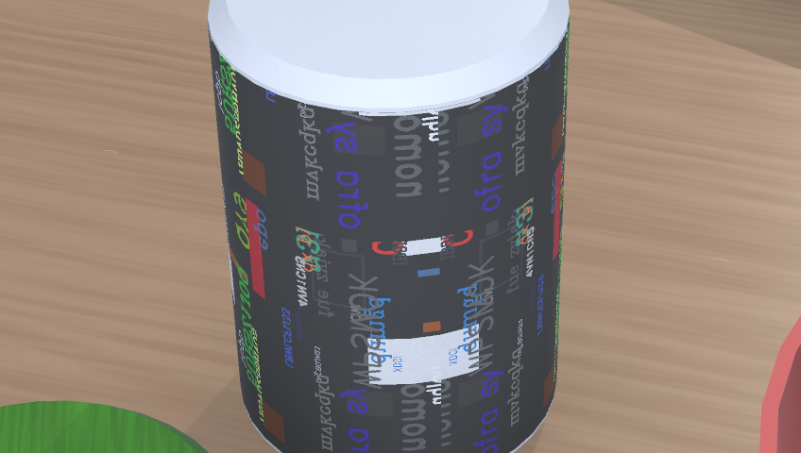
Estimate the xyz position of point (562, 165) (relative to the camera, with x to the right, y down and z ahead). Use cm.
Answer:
(3.4, -1.3, 44.0)

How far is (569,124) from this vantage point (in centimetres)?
57.4

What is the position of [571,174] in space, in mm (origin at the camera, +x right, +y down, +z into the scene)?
(46, -14, 555)

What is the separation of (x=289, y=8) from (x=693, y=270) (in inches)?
6.02

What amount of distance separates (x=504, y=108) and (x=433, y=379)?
0.067 metres

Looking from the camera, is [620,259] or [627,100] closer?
[620,259]

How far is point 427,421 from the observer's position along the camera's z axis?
447mm

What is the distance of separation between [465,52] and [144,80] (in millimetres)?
210

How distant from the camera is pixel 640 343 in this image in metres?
0.501

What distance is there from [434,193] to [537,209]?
30 mm

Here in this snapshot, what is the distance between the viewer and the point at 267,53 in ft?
1.326

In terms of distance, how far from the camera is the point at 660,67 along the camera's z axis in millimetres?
595

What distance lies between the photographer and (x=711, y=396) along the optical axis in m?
0.485

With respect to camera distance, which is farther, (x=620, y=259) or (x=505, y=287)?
(x=620, y=259)

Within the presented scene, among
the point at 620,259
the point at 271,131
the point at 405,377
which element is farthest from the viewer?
the point at 620,259

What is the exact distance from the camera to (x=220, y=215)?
544 mm

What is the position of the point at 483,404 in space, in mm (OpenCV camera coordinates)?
(18, 39, 450)

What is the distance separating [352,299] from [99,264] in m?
0.123

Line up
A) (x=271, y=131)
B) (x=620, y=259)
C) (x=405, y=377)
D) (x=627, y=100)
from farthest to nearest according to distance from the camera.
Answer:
(x=627, y=100)
(x=620, y=259)
(x=405, y=377)
(x=271, y=131)

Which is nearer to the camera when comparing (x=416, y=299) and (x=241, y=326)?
(x=416, y=299)

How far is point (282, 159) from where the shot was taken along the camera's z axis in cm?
41.1

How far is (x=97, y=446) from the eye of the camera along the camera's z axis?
0.426 meters

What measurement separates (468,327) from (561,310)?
82 millimetres
